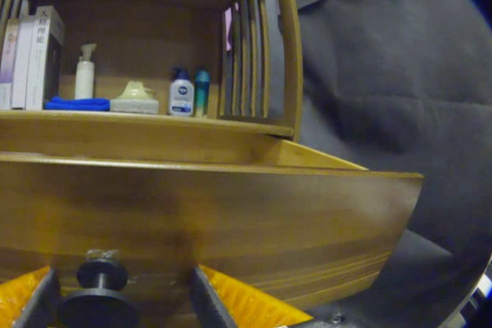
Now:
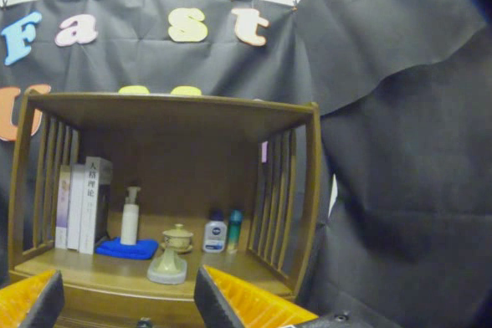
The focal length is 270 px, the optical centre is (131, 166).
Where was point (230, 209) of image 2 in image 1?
[196, 70]
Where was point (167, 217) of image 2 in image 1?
[125, 81]
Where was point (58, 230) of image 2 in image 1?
[2, 87]
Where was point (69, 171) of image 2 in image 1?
[17, 23]
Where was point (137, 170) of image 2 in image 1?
[92, 37]
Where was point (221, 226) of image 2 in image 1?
[187, 85]
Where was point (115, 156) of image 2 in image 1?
[68, 20]
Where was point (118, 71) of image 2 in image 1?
out of view
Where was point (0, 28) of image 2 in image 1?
out of view
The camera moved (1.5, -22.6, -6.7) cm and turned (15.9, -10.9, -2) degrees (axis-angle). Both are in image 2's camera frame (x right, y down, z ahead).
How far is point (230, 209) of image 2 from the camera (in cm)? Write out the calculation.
Same point in image 1: (196, 70)
Lens distortion: too large to triangulate
Estimated depth: about 73.3 cm
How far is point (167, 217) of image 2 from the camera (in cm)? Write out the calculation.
Same point in image 1: (125, 81)
Lens distortion: too large to triangulate
Estimated depth: about 75.7 cm
